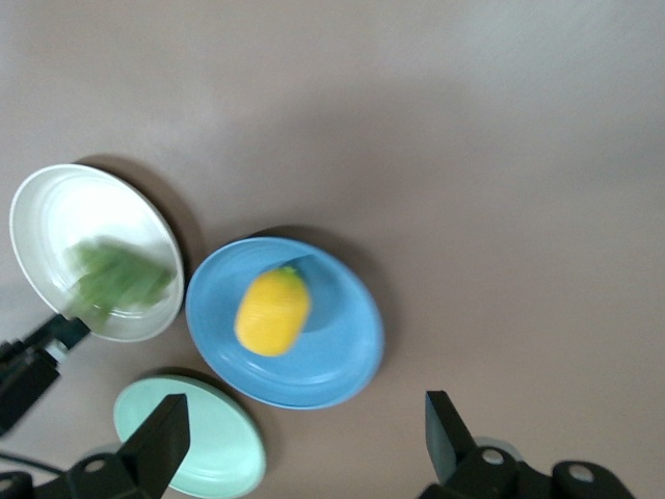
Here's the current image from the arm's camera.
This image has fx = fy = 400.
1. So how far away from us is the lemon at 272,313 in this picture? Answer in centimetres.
About 33.5 cm
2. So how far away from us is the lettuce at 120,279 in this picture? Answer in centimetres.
About 42.7 cm
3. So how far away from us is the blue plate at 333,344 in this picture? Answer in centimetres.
About 41.1 cm
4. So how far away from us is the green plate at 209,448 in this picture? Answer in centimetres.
About 51.4 cm
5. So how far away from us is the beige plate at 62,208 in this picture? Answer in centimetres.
About 42.2 cm
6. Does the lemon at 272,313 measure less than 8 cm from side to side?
Yes
